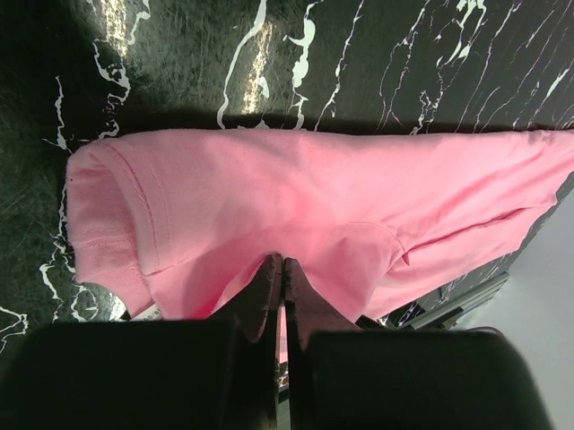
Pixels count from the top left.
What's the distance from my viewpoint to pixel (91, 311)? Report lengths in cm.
17.4 cm.

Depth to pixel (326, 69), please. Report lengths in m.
0.167 m.

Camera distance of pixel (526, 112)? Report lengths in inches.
12.8 in.

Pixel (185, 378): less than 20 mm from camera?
No.

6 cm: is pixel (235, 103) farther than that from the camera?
Yes.

